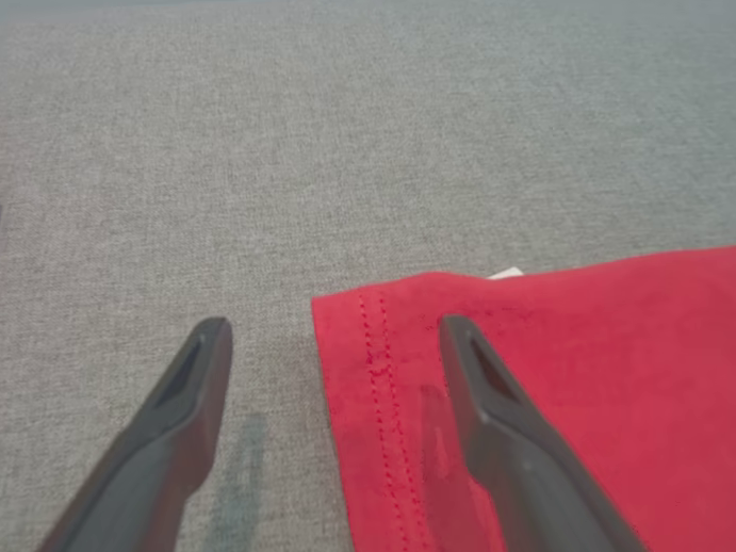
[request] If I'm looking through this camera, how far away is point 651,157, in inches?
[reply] 8.6 inches
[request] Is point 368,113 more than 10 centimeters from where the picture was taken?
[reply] Yep
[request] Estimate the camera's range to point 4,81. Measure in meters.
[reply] 0.237 meters
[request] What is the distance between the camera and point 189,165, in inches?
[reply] 7.9 inches
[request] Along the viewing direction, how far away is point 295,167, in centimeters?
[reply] 20.3 centimeters
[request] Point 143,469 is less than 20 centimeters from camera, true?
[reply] Yep
